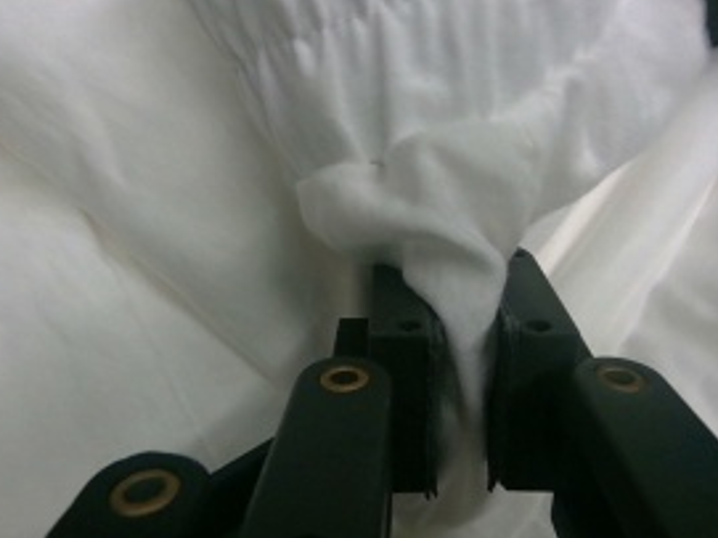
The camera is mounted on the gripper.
Prompt: Tell me the distance between the white cloth near (457,271) and point (369,215).
Response: 1.7 cm.

Prompt: I'd like the distance from the camera to point (369,215).
Response: 9.3 cm.

Prompt: Now find how far point (533,30) is from point (427,88).
Response: 2.3 cm.

Prompt: How far would I have to move to get from point (517,367) to point (472,178) in a straight line?
Response: 3.2 cm.

Prompt: Which one is more distant from the lens: point (472,178) or point (263,162)?
Response: Point (263,162).

Prompt: Does point (517,367) fall at a range of less than 3.3 cm from the camera? Answer yes or no.
Response: No.

